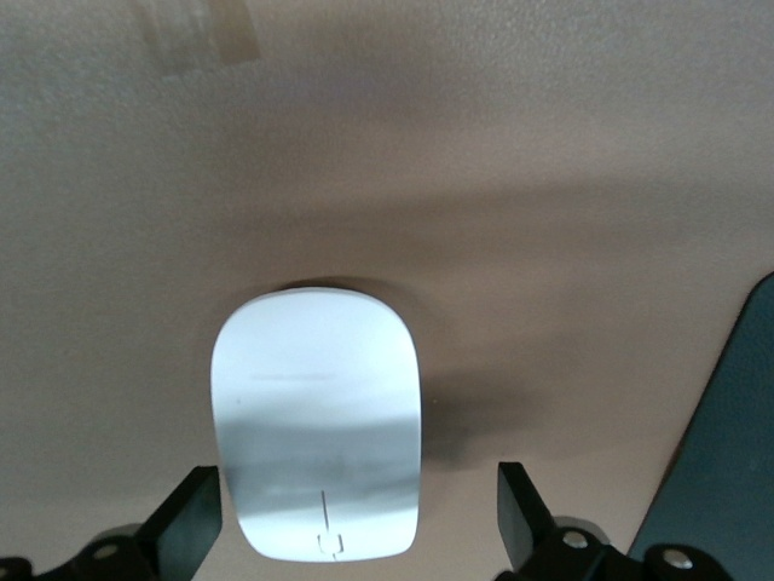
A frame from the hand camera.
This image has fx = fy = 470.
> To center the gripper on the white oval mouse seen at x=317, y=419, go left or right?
Left for the white oval mouse seen at x=317, y=419.
